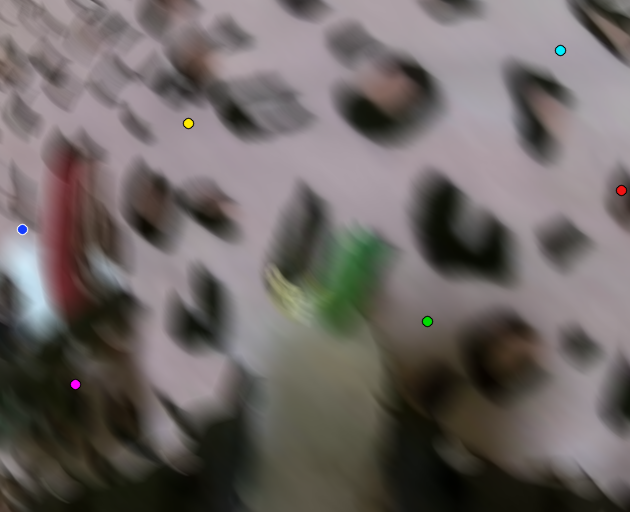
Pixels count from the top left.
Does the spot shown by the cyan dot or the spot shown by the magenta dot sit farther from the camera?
The spot shown by the magenta dot.
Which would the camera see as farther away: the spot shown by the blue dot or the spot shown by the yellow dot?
The spot shown by the blue dot.
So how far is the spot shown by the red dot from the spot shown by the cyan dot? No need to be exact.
57 mm.
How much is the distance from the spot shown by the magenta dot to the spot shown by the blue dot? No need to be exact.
113 mm.
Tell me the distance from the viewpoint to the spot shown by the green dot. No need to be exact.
134 mm.
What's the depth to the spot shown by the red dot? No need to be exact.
110 mm.
